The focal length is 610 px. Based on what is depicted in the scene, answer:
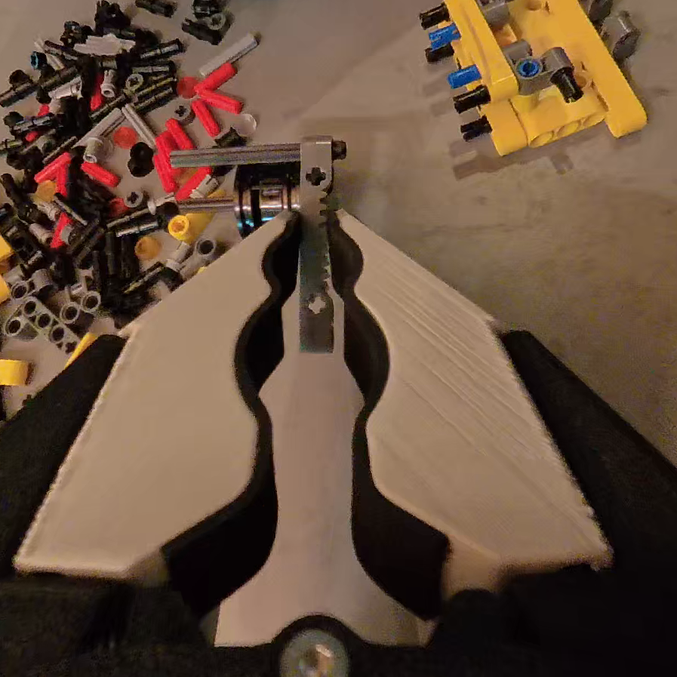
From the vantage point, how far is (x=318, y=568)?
6.68 inches

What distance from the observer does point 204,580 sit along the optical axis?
2.84 inches

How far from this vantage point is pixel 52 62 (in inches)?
9.10

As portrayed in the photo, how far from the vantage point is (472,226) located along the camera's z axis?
18.1 cm

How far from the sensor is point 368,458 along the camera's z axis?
3.06 inches

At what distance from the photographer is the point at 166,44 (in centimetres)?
21.7

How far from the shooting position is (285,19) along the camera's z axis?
21.4 centimetres
